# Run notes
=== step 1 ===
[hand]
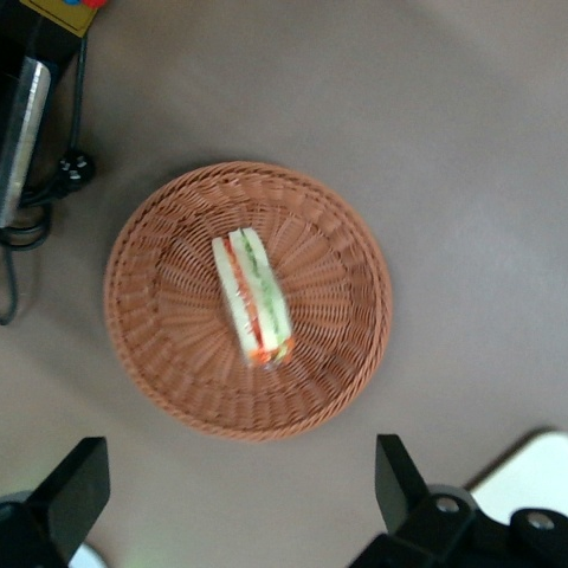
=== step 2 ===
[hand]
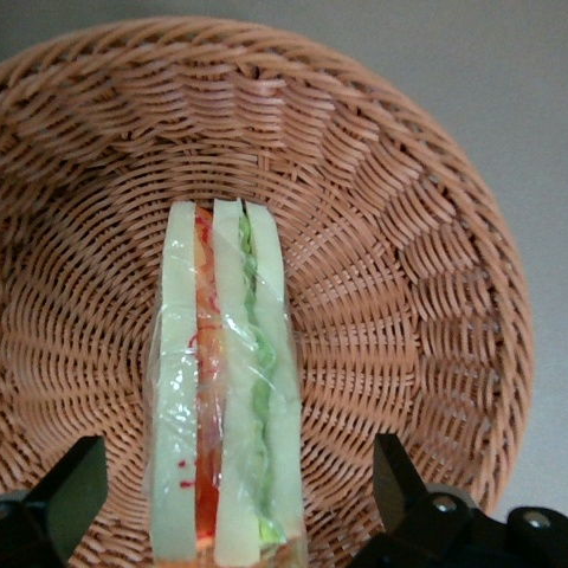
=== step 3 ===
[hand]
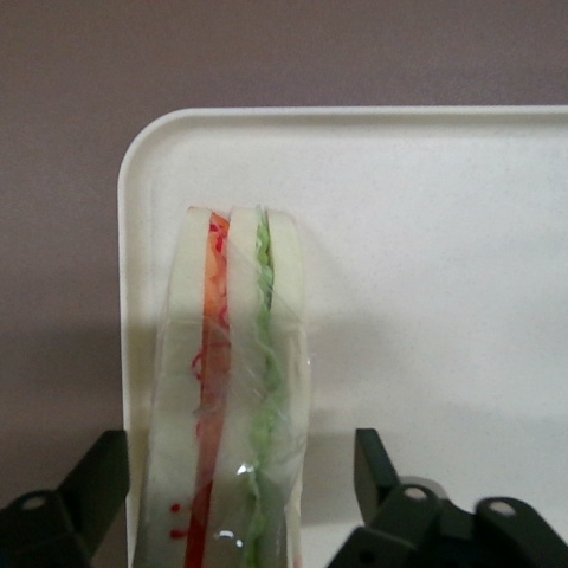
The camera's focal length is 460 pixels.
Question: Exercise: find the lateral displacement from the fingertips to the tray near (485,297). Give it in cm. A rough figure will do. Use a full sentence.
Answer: Centering the tool tip on the tray near (485,297) calls for a sideways translation of 9 cm right.

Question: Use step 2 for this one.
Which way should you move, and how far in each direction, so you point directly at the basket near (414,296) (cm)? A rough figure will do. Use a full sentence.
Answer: Getting the TCP in line with the basket near (414,296) takes 7 cm right and 4 cm up.

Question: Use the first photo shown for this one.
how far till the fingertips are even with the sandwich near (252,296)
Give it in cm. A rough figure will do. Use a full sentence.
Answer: In the gripper's forward direction, the gap from the tips to the sandwich near (252,296) measures 27 cm.

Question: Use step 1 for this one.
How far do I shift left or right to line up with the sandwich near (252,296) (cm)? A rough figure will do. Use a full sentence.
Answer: Measured left/right from the fingertips, the sandwich near (252,296) sits 3 cm left.

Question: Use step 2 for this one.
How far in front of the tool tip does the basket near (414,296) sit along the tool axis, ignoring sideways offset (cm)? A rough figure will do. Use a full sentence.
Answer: The axial distance from the jaws to the basket near (414,296) is 7 cm.

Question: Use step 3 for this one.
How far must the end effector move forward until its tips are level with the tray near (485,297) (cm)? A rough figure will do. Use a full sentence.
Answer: The remaining forward travel before the fingers are even with the tray near (485,297) is 4 cm.

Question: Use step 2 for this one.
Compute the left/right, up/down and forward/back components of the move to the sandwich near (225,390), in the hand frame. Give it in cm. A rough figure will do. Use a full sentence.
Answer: Getting the fingertips onto the sandwich near (225,390) requires moving 1 cm left, 2 cm up and 1 cm back.

